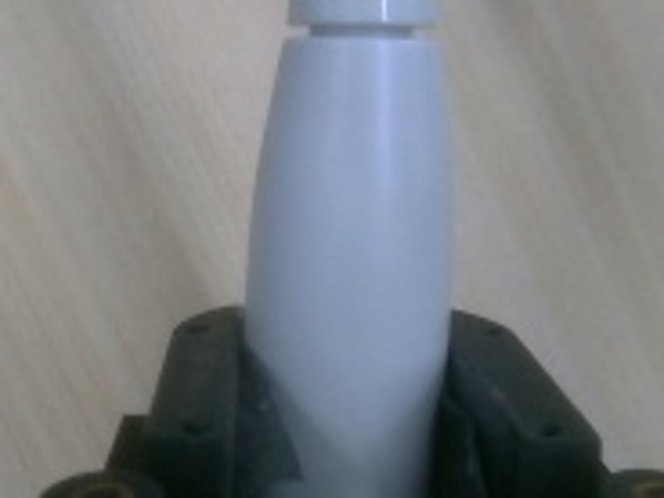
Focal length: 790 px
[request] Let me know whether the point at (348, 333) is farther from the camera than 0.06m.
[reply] Yes.
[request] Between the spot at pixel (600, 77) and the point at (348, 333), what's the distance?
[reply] Best guess: 0.131m.
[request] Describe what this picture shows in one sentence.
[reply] A smooth, pale grey, tapered object sits between two black gripper fingers, with a light wood-grain surface behind it.
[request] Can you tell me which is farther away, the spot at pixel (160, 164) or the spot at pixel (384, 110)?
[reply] The spot at pixel (160, 164) sits farther back.
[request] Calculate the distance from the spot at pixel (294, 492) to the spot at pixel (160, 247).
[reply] ~0.089m
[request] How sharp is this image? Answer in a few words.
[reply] Soft and slightly blurry
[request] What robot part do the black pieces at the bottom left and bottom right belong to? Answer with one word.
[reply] Gripper
